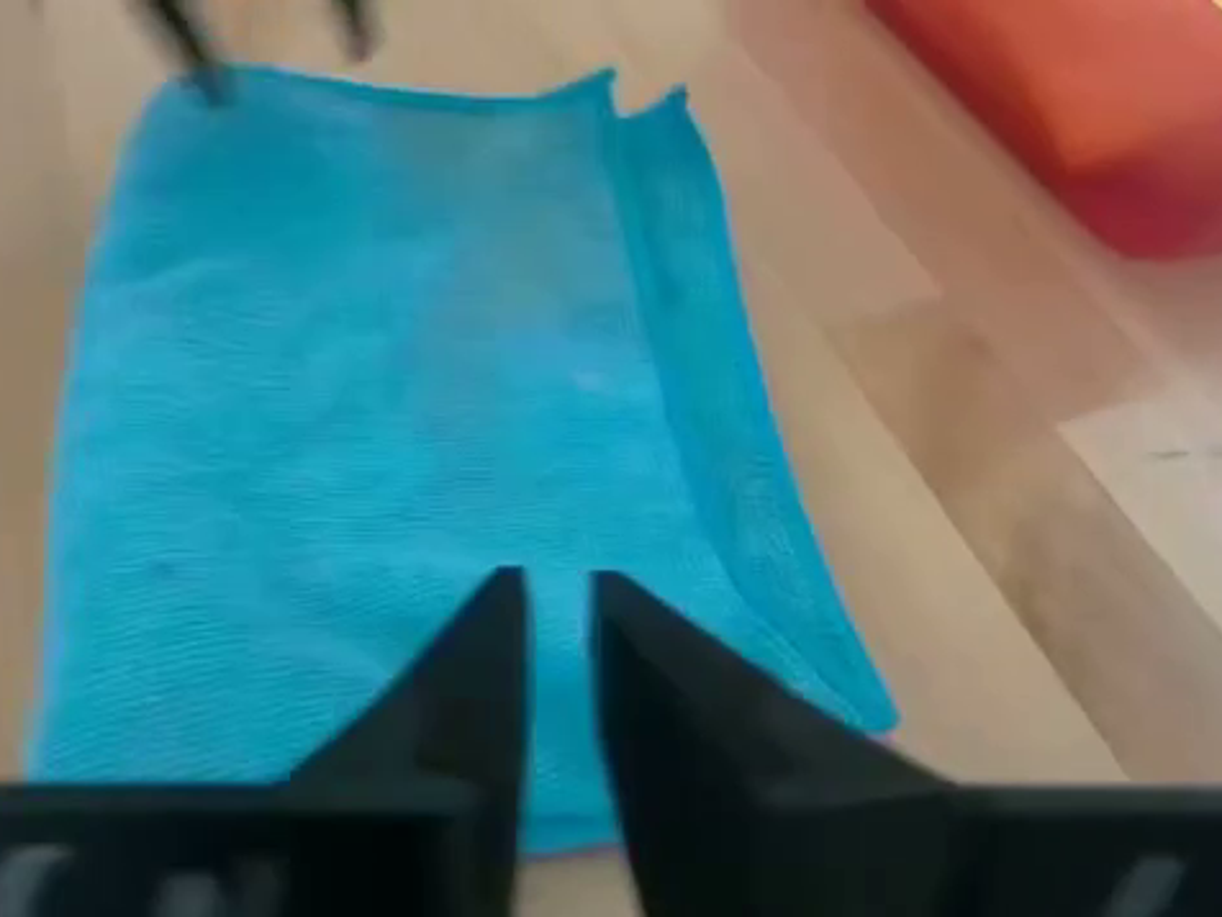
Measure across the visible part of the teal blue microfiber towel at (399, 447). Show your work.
Real size ~ 16.6 cm
Edge pixels: (62, 417), (793, 484)
Apparent size = sqrt((793 - 62)**2 + (484 - 417)**2) = 734 px
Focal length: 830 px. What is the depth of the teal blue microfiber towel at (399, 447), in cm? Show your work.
Distance from the camera = focal length * real size / apparent size = 830 * 16.6 / 734 = 18.8 cm
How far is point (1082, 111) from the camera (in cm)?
26.8
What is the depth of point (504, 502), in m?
0.18
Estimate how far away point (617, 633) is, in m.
0.10
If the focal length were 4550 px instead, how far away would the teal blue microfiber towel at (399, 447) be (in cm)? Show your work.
Distance from the camera = focal length * real size / apparent size = 4550 * 16.6 / 734 = 102.9 cm
